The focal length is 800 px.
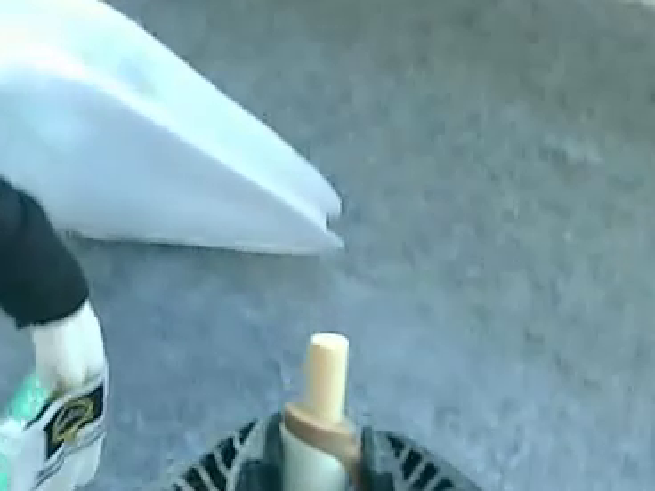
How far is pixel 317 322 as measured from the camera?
0.330m

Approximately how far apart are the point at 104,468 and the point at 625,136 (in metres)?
0.283

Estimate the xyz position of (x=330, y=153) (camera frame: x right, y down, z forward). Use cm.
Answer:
(0.1, -4.4, 38.8)

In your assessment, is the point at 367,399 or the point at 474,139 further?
the point at 474,139

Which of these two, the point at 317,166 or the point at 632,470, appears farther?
the point at 317,166

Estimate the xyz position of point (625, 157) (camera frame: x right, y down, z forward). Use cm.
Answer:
(14.3, -4.2, 38.2)

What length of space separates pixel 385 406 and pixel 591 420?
79 mm

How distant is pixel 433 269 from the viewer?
1.129ft

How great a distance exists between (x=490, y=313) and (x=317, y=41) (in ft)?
0.630

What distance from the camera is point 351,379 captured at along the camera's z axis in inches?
12.28

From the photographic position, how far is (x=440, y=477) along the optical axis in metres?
0.115

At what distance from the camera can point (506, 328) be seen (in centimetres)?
32.4

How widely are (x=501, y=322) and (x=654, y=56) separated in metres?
0.198

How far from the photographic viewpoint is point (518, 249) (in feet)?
1.145

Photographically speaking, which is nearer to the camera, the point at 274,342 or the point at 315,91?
the point at 274,342

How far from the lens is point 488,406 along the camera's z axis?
30.3 cm

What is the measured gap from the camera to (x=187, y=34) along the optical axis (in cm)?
44.8

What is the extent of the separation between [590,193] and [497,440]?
135mm

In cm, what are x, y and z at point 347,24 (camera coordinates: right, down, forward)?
(1.2, -12.2, 45.1)

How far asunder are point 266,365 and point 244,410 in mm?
21

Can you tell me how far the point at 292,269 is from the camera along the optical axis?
0.347m
